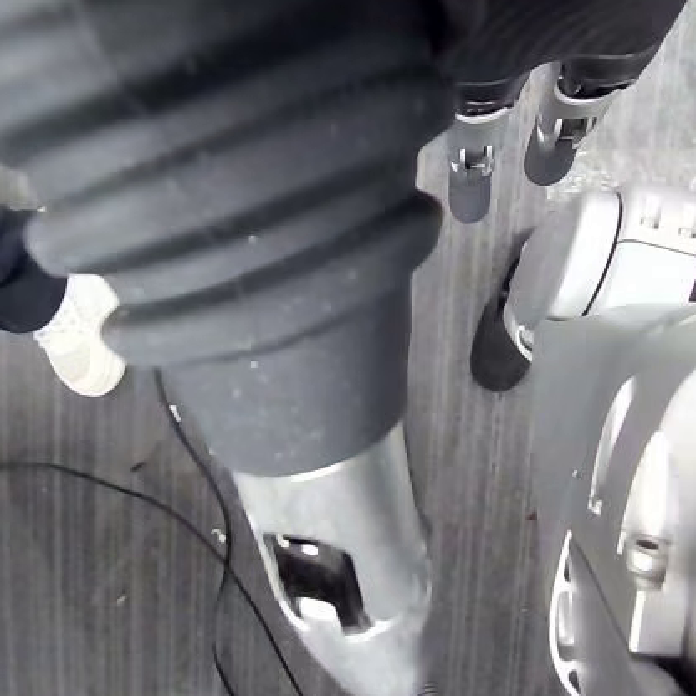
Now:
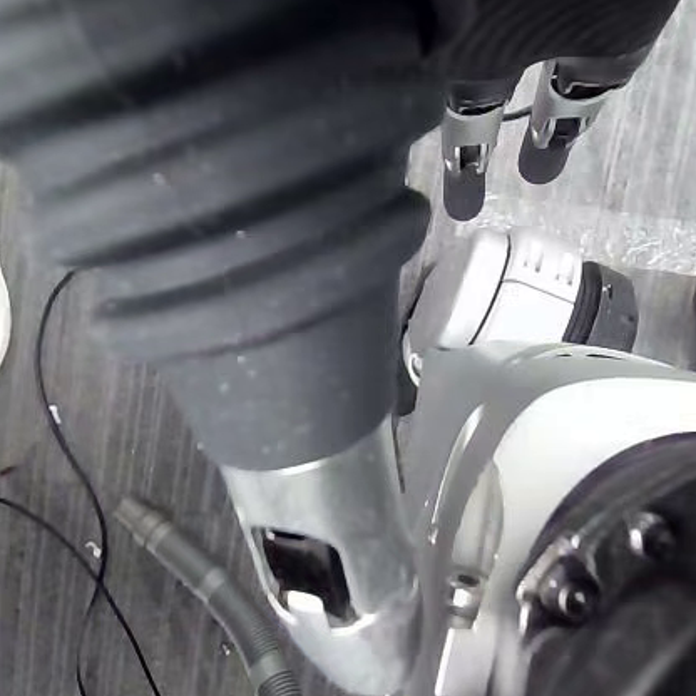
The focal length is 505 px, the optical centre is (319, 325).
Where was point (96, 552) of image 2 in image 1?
[221, 538]
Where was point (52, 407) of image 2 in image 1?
[172, 406]
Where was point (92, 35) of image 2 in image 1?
on the gripper
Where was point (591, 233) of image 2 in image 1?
out of view
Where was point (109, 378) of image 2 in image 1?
hidden
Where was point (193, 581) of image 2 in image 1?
hidden
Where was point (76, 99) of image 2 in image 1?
on the gripper
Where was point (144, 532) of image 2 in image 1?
hidden
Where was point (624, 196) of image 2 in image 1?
out of view
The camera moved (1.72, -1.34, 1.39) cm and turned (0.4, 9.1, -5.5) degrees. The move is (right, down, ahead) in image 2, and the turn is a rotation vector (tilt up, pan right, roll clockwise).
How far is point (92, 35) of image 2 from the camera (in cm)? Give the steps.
In image 1: it moves with the camera, so can't triangulate
Depth ≈ 4.6 cm
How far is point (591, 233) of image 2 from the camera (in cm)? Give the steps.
In image 1: out of view, so can't triangulate
Depth ≈ 61.7 cm
